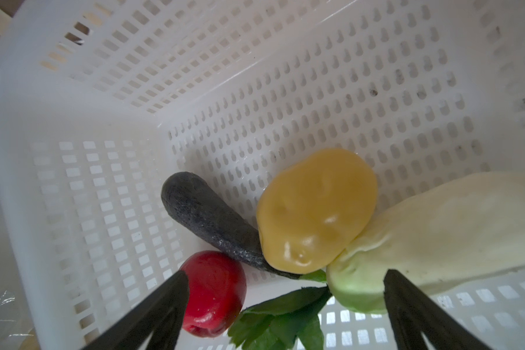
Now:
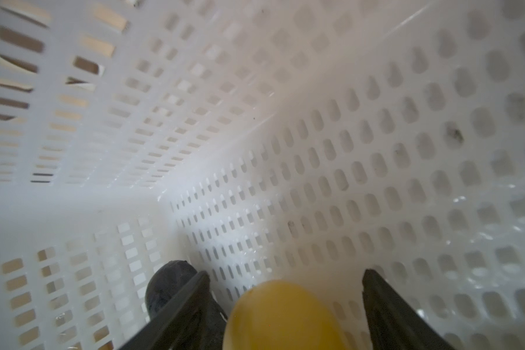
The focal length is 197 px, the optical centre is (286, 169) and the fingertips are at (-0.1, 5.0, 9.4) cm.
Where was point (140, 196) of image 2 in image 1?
[143, 121]
